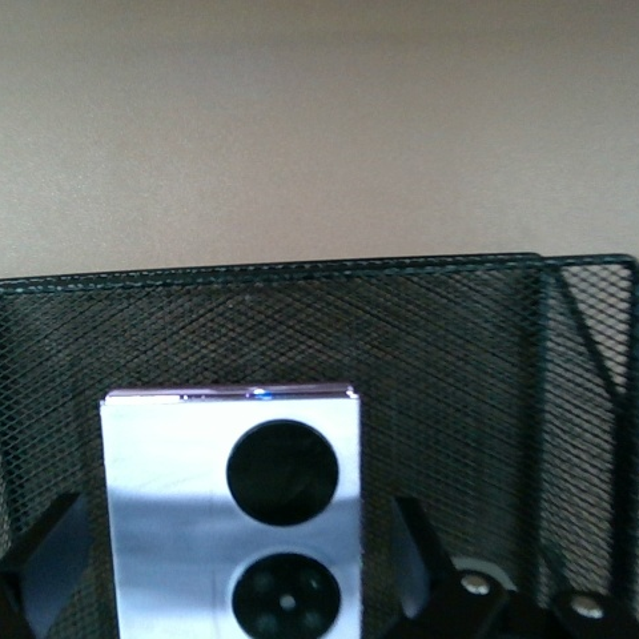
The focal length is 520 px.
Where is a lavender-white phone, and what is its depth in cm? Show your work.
Pixel: (230, 513)
Opposite edges: (109, 513), (360, 511)
Apparent span = sqrt((360 - 109)^2 + (513 - 511)^2) = 251 px
Real span ≈ 7.3 cm
Distance from the camera = focal length * real span / apparent span = 520 * 7.3 / 251 = 15.1 cm
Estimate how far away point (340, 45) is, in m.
0.213
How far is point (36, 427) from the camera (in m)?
0.231
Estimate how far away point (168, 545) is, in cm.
14.9
